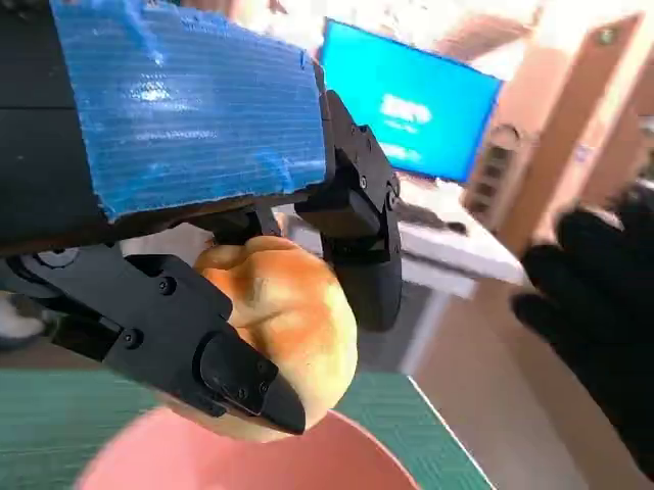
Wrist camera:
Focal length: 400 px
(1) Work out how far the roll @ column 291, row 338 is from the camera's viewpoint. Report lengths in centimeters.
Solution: 12.6 centimeters.
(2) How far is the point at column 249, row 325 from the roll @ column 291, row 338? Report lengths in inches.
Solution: 0.5 inches.
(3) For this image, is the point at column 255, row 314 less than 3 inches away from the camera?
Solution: Nope.
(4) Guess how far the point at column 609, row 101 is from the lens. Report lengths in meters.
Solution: 3.289 meters.
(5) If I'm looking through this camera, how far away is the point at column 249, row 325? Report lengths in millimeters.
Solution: 127 millimeters.
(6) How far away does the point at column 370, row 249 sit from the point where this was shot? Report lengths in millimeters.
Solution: 162 millimeters.
